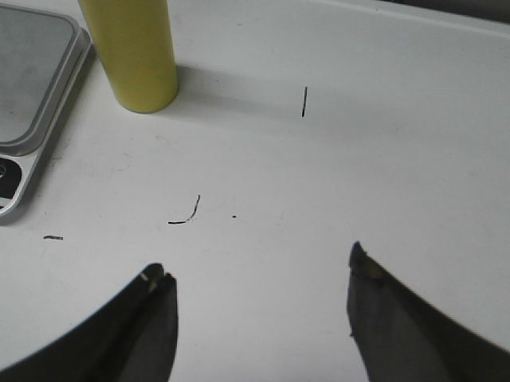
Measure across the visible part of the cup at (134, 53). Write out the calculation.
Actual size ~ 5.9 cm
Edges: (99, 58), (172, 48)
Size in the image = sqrt((172 - 99)**2 + (58 - 48)**2) = 74 px
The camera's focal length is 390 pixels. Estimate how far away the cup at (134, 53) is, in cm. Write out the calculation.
Depth = focal length * actual size / size in the image = 390 * 5.9 / 74 = 31.1 cm
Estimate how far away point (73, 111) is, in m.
0.374
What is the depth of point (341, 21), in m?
0.457
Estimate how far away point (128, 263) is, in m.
0.319
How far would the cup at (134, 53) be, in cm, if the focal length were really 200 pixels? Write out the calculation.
Depth = focal length * actual size / size in the image = 200 * 5.9 / 74 = 15.9 cm
